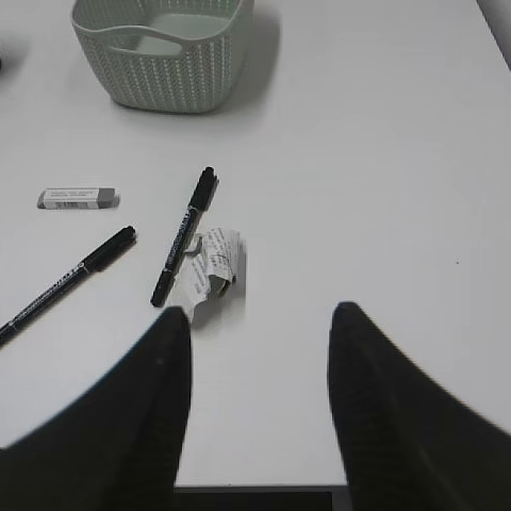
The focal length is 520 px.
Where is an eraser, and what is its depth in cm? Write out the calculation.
Position in the image: (54, 197)
Edge pixels: (38, 198), (115, 198)
Size in pixels = 115 - 38 = 77 px
Real size ≈ 6.3 cm
Distance = focal length · real size / size in pixels = 520 · 6.3 / 77 = 42.5 cm
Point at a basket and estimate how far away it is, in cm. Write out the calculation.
Position in the image: (163, 55)
Edge pixels: (86, 56), (245, 56)
Size in pixels = 245 - 86 = 159 px
Real size ≈ 14.4 cm
Distance = focal length · real size / size in pixels = 520 · 14.4 / 159 = 47.1 cm
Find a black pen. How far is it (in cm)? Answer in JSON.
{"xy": [97, 261], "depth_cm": 39.8}
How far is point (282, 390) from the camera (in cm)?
34.5
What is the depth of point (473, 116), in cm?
50.8
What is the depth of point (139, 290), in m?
0.392
